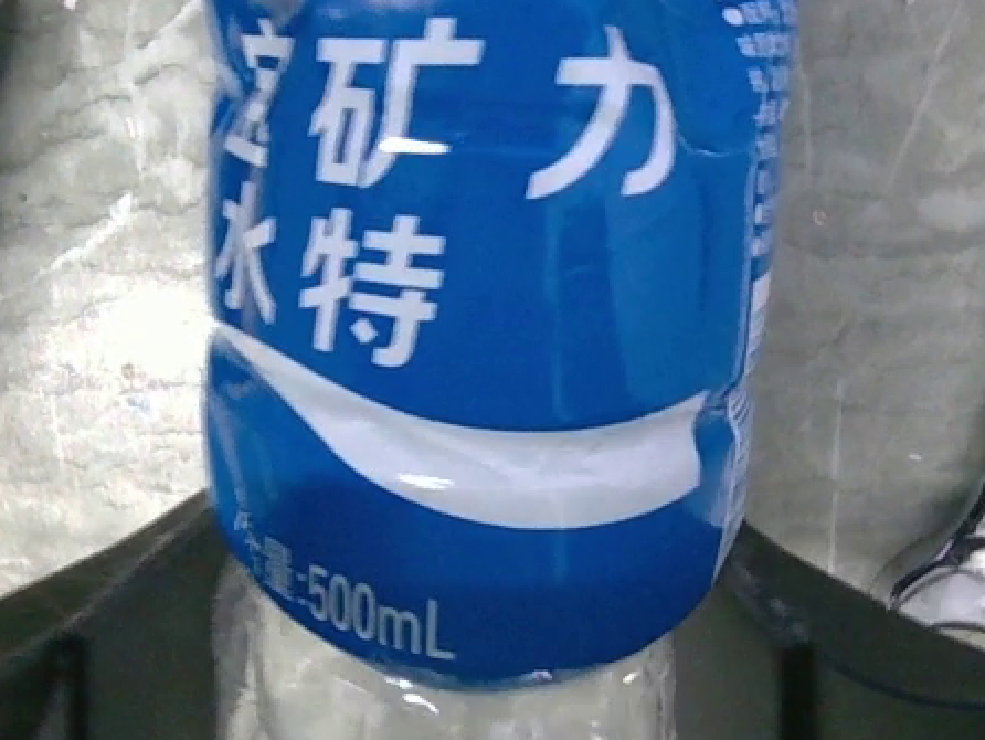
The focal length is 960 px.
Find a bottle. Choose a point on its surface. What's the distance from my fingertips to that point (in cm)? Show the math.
Where the fingertips would meet: at (461, 496), depth ≈ 14.9 cm
Bottle: at (504, 27), depth ≈ 7.8 cm
Forward = object depth - fingertip depth = 7.8 - 14.9 = -7.1 cm
Right of the fingertips ≈ 0.6 cm
Down from the fingertips ≈ -4.7 cm
Total distance = √(forward² + right² + down²) = √((-7.1)² + 0.6² + (-4.7)²) = 8.5 cm
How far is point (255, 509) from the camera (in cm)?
9.6
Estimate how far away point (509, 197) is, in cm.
8.2
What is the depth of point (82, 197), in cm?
14.4
